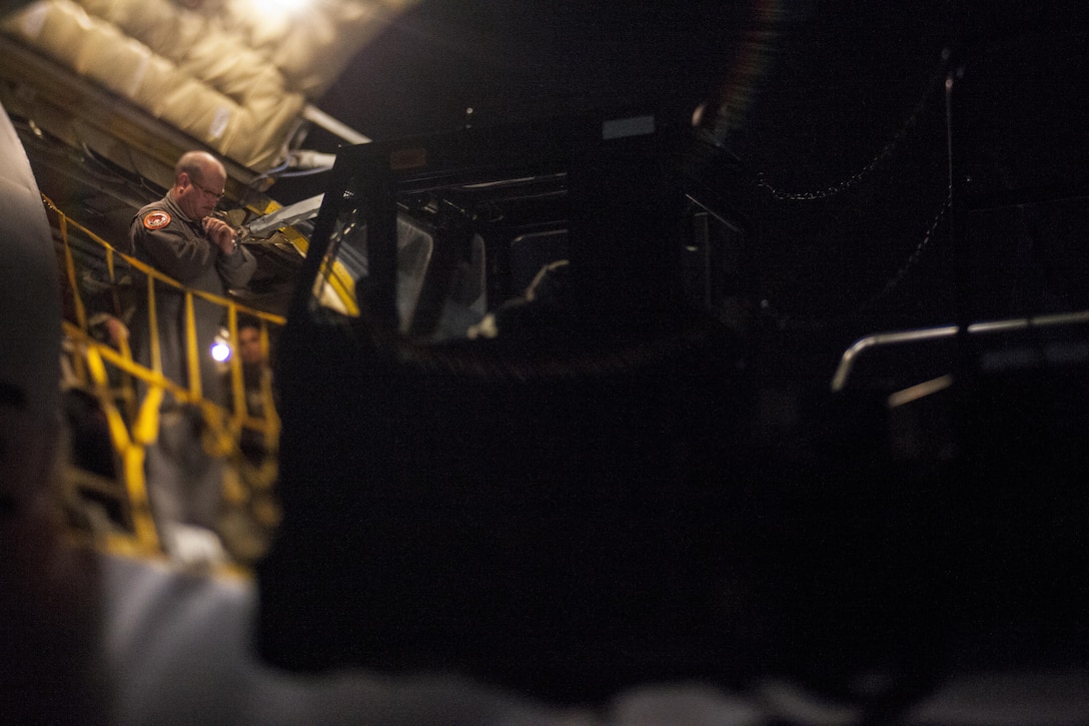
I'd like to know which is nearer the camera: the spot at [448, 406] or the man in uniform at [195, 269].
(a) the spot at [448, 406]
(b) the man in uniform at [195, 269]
(a)

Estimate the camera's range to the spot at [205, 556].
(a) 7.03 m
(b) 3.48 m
(b)

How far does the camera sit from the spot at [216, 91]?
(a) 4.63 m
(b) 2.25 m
(a)

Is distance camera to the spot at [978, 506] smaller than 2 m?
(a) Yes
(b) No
(b)

